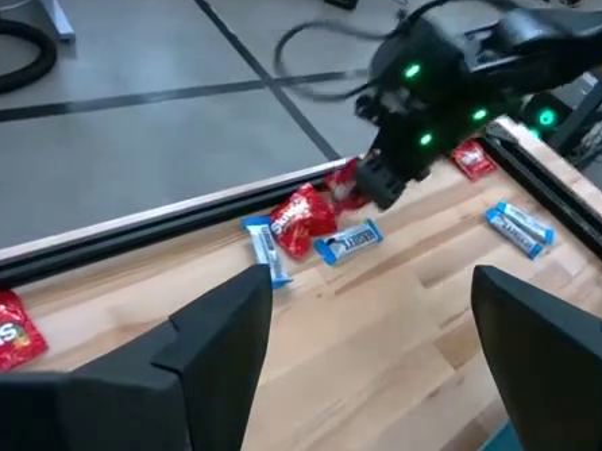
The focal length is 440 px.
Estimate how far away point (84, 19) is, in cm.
221.1
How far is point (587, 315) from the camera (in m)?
0.077
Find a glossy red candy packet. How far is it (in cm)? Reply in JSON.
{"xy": [303, 216], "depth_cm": 52.1}
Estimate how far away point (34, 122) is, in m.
1.648
